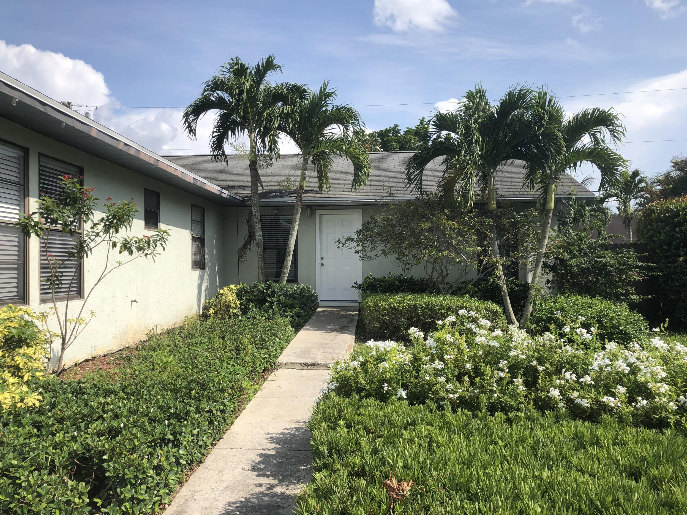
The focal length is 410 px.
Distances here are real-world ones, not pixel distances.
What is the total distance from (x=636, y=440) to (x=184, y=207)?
8505 millimetres

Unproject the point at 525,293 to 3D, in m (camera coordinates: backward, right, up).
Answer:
(-9.23, 4.12, -0.81)

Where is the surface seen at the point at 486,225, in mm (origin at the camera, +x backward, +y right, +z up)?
(-8219, 2881, 646)

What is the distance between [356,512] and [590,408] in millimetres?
2307

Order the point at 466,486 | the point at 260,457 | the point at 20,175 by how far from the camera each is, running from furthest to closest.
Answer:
the point at 20,175 → the point at 260,457 → the point at 466,486

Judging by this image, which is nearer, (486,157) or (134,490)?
(134,490)

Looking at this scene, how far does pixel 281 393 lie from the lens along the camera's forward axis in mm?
4762

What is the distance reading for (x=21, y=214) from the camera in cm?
410

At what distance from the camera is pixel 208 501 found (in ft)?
8.75

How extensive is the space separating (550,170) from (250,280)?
25.0 feet

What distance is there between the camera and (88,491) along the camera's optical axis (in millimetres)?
2602

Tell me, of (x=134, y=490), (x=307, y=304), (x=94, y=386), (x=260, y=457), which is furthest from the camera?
(x=307, y=304)

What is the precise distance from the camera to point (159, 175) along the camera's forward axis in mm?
7238

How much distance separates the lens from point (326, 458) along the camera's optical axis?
2.49 metres

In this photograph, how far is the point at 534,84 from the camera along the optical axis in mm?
7395

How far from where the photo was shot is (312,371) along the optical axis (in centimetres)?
559

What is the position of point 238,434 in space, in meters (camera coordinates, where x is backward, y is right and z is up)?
(-3.68, -0.95, -1.60)

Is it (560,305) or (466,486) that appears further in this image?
(560,305)

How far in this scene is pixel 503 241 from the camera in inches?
355

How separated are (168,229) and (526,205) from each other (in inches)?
338

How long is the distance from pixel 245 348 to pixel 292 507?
3229 millimetres

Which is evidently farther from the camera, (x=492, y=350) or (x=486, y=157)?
(x=486, y=157)

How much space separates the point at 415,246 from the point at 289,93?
4338mm
